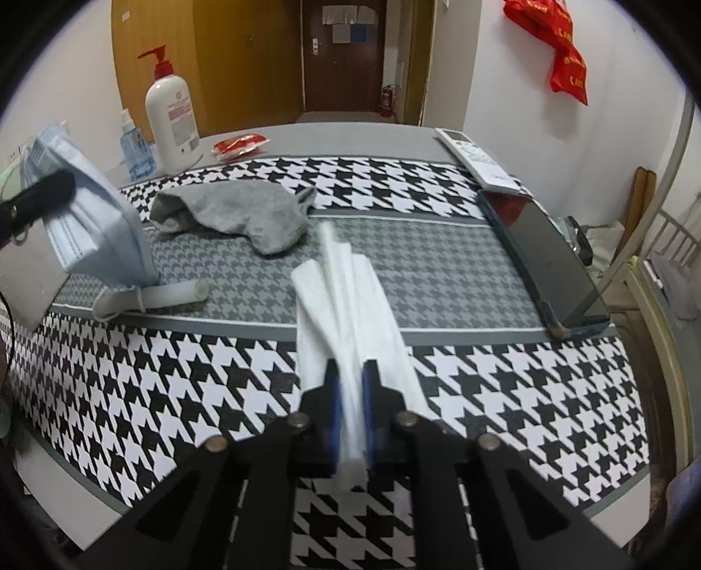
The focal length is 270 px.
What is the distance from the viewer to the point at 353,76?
262.6 centimetres

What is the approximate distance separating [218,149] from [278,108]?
245.9 centimetres

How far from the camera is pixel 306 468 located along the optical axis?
0.216 feet

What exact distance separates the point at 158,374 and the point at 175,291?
2.12 inches

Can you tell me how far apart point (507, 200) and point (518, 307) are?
0.129 metres

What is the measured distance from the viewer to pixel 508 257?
188 millimetres

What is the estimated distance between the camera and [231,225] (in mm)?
190

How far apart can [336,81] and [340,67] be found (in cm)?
22.1

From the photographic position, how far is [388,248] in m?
0.189

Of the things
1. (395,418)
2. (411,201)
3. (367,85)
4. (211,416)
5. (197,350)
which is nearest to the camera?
(395,418)

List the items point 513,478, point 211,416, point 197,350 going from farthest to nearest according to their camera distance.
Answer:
point 197,350 → point 211,416 → point 513,478

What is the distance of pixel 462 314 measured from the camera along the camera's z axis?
0.509ft

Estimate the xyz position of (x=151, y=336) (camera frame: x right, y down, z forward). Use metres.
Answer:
(-0.131, 0.025, 0.140)

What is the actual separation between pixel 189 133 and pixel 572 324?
1.532 ft

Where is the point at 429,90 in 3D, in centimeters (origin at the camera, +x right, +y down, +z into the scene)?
(53.4, -141.8, 136.4)

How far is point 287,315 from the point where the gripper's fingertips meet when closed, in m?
0.052

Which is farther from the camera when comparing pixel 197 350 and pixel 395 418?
pixel 197 350

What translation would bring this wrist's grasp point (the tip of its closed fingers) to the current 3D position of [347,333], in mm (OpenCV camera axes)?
(-3, -21, -11)

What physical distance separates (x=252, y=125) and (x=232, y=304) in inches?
80.85

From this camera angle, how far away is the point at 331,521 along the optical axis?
8.7cm

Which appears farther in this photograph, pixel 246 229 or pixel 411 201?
pixel 411 201

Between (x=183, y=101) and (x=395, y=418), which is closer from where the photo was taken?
(x=395, y=418)

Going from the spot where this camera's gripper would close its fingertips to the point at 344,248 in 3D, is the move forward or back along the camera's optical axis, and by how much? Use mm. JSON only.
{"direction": "forward", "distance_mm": 22}

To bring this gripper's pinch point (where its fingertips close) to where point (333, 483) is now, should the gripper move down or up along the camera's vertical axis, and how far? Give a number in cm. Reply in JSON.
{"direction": "down", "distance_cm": 4.5}

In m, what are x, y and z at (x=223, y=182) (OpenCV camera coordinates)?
(-0.116, -0.105, 0.208)

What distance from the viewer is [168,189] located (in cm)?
17.7

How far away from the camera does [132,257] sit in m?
0.109
